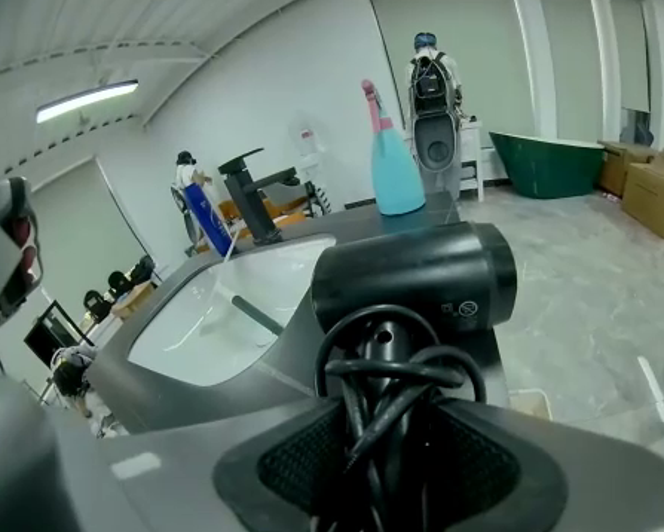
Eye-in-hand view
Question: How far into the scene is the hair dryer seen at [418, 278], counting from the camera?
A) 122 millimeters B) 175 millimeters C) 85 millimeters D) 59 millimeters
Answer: A) 122 millimeters

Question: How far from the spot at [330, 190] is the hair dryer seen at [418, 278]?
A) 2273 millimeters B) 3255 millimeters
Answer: B) 3255 millimeters

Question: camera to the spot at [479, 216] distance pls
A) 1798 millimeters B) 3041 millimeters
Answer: A) 1798 millimeters

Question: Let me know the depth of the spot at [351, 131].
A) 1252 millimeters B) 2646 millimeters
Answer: B) 2646 millimeters

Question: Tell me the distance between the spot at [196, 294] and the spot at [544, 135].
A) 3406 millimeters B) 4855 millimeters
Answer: A) 3406 millimeters

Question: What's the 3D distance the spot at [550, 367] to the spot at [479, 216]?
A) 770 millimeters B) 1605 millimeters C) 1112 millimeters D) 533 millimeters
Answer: B) 1605 millimeters

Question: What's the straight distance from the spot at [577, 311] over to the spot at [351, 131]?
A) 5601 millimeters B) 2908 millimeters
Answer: B) 2908 millimeters

